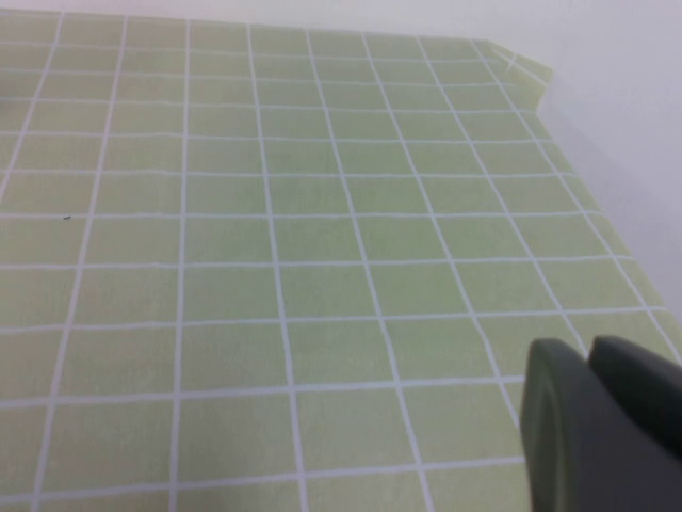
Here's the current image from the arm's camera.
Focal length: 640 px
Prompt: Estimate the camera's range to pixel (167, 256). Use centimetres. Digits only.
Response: 33.0

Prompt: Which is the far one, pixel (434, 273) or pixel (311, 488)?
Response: pixel (434, 273)

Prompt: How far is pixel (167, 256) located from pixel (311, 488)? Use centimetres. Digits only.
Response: 14.4

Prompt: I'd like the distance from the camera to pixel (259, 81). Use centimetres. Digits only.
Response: 47.5

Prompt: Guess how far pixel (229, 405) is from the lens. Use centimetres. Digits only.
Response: 26.9

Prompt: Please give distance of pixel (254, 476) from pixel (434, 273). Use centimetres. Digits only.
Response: 14.9

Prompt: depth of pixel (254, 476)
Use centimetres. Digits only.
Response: 24.7

